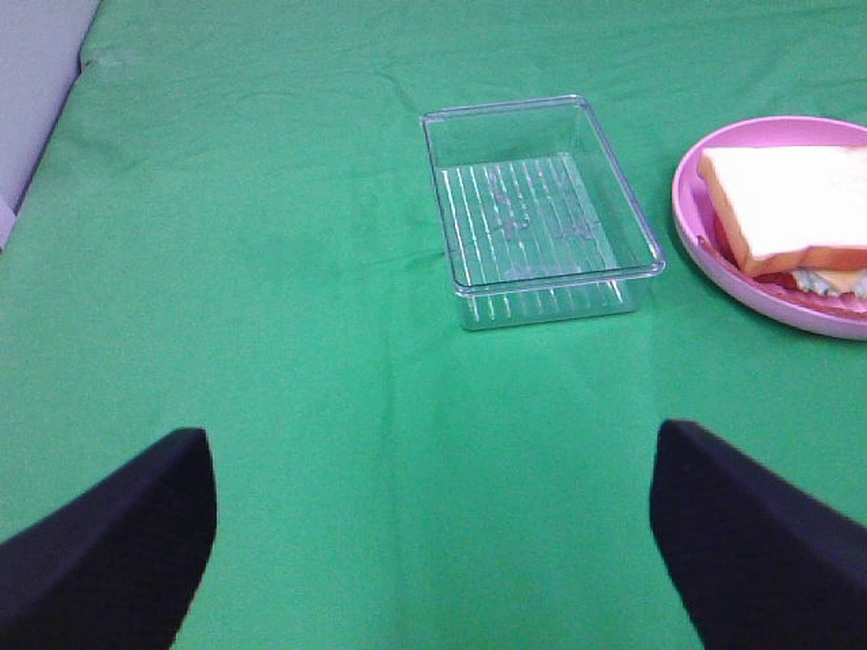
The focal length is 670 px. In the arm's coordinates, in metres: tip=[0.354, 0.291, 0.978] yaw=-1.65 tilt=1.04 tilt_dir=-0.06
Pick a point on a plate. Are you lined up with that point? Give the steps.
Plate: pixel (822, 314)
Going straight down, the gripper lands: below the picture
Error right in the picture ≈ 0.236 m
Error up in the picture ≈ 0.195 m
Picture right, in the arm's axes = (cos(yaw), sin(yaw)) = (cos(-1.65), sin(-1.65)) = (-0.079, -0.997)
Picture up, in the arm's axes = (-sin(yaw), cos(yaw)) = (0.997, -0.079)
Move = error right × picture right + error up × picture up = 0.236 × (-0.079, -0.997) + 0.195 × (0.997, -0.079) = (0.176, -0.251) m
Target = tip + move = (0.354, 0.291) + (0.176, -0.251) = (0.530, 0.040) m
Length of the move = √(0.176² + (-0.251)²) = 0.307 m
Lined up (within 0.02 m)? 0.307 ≥ 0.02, so no
